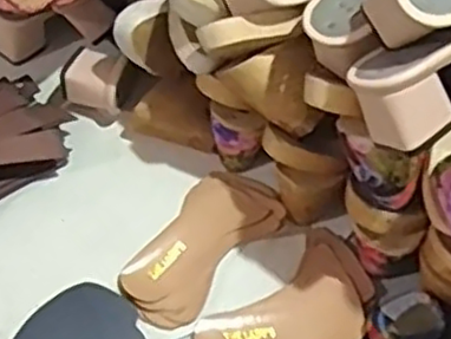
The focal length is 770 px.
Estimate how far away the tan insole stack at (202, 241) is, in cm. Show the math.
Opposite edges: (266, 186), (141, 318)
Physical size ≈ 17.5 cm
Apparent size = √((266 - 141)² + (318 - 186)²) = 182 px
Depth = focal length × physical size / apparent size = 770 × 17.5 / 182 = 74.0 cm
